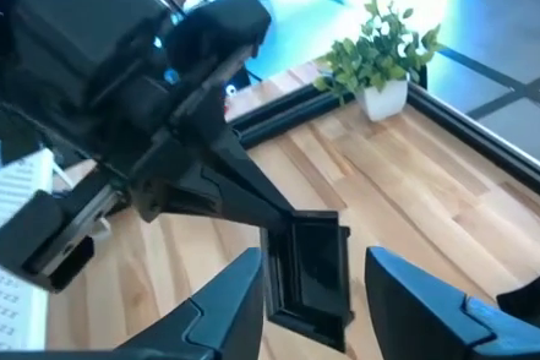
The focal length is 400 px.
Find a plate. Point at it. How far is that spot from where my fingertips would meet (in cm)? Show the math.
Where the fingertips would meet: pixel (324, 268), depth ≈ 10.9 cm
Plate: pixel (307, 277), depth ≈ 20.6 cm
Ahead = object depth - fingertip depth = 20.6 - 10.9 = 9.7 cm
Right of the fingertips ≈ 0.1 cm
Down from the fingertips ≈ 2.1 cm
Straight-line distance = sqrt(ahead^2 + right^2 + down^2) = sqrt(9.7^2 + 0.1^2 + 2.1^2) = 9.9 cm
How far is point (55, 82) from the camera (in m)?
0.176
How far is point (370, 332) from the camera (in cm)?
39.1
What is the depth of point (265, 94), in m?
0.728
